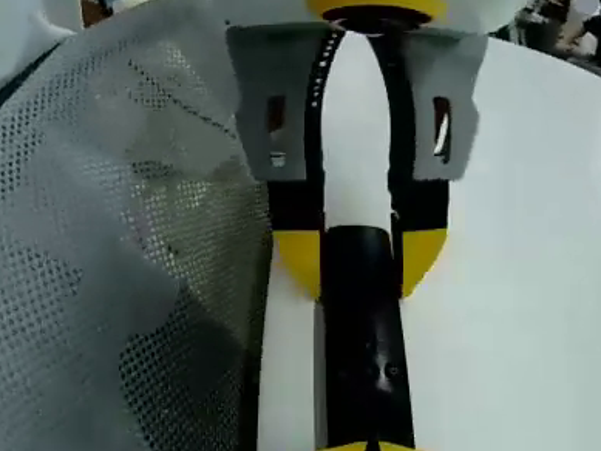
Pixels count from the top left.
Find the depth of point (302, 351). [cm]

16 cm

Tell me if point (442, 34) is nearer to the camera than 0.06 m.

no

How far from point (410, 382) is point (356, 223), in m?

0.10 m

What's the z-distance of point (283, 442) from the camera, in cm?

13 cm

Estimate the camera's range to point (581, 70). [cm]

52 cm

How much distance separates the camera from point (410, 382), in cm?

14 cm

